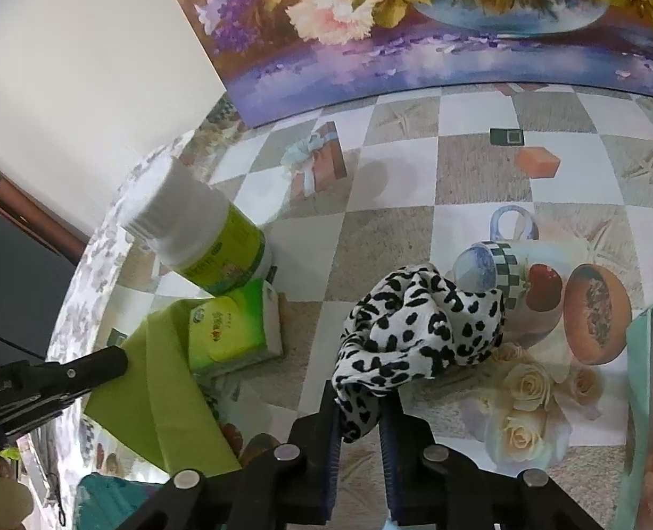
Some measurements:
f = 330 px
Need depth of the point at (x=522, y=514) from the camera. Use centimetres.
4.7 centimetres from the camera.
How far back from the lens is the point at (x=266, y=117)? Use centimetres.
Depth: 35.0 centimetres.
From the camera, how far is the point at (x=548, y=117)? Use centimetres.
18.7 centimetres from the camera.
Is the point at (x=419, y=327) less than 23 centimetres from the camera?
yes
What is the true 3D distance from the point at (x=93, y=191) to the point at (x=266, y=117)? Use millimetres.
Best guess: 774 millimetres.
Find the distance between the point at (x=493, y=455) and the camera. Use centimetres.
I'd say 11.3 centimetres.
